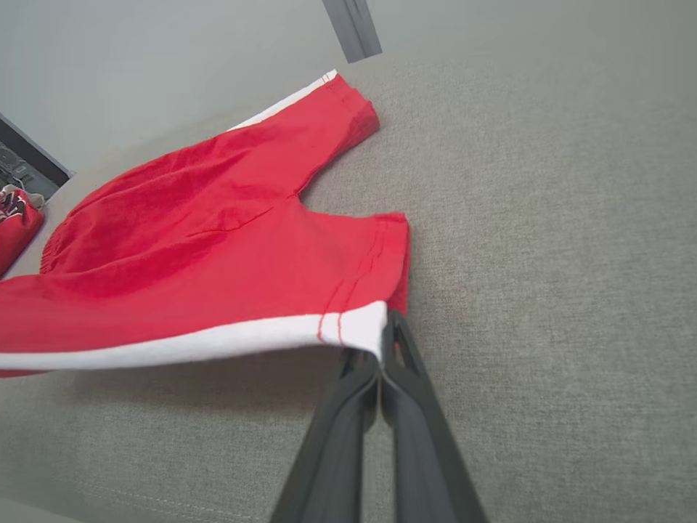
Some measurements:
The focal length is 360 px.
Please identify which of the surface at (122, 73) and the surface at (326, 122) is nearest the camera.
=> the surface at (326, 122)
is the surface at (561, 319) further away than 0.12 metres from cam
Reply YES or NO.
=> YES
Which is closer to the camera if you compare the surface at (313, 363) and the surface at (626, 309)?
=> the surface at (626, 309)
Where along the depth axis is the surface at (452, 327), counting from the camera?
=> 0.180 metres
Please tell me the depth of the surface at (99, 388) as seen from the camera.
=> 0.265 metres
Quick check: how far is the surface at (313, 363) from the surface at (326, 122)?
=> 0.228 metres
